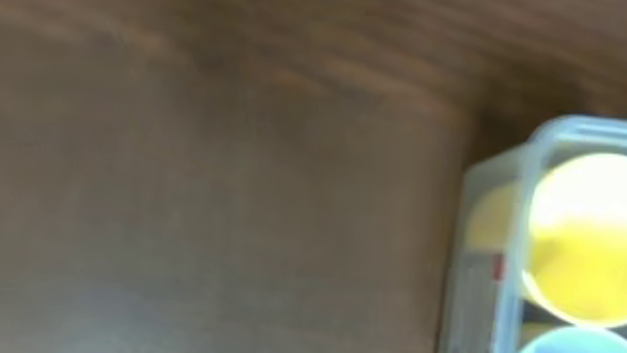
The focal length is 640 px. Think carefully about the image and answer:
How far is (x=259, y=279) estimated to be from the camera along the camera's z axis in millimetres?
351

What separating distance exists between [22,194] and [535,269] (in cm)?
26.0

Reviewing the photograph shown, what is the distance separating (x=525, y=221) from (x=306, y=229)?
124 mm

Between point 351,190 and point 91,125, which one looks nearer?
point 91,125

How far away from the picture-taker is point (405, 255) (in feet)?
1.210

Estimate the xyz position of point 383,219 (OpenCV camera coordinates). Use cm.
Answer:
(3.8, 2.5, 36.8)

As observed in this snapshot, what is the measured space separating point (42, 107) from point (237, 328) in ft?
0.524

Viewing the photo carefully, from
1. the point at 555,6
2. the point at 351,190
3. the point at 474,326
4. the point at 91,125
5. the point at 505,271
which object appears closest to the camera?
the point at 505,271

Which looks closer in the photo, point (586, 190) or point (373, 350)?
point (586, 190)

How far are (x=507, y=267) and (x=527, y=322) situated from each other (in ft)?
0.143

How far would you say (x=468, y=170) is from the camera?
14.93 inches

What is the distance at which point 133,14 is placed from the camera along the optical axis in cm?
34.9

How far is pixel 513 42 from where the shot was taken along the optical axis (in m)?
0.391

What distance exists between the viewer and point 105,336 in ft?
1.090

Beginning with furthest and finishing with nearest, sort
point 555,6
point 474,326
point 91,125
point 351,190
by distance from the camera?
point 555,6, point 351,190, point 91,125, point 474,326

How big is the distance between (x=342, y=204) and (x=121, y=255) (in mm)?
125

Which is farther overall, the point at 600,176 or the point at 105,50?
the point at 105,50

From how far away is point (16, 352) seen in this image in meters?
0.322

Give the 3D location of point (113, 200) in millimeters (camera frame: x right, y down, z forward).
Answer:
(-109, 13, 339)

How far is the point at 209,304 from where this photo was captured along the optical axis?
0.345m

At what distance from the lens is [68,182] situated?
1.099 feet

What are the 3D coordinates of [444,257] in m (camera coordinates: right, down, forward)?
(0.074, 0.047, 0.374)
